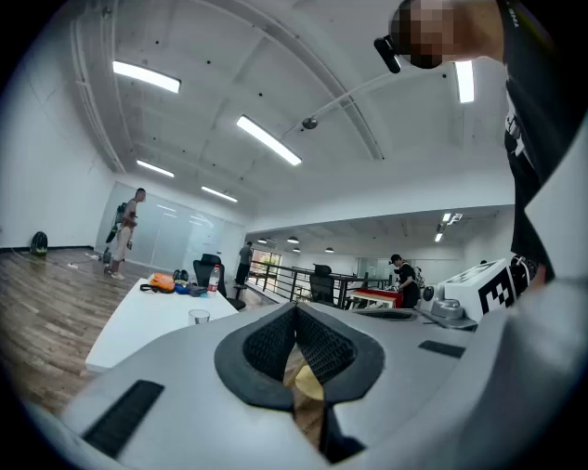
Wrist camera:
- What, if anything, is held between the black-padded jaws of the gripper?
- nothing
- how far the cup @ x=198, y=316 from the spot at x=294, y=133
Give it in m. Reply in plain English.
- Roughly 3.31 m in a straight line.
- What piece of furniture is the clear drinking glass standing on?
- the white table
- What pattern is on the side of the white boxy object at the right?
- black and white checks
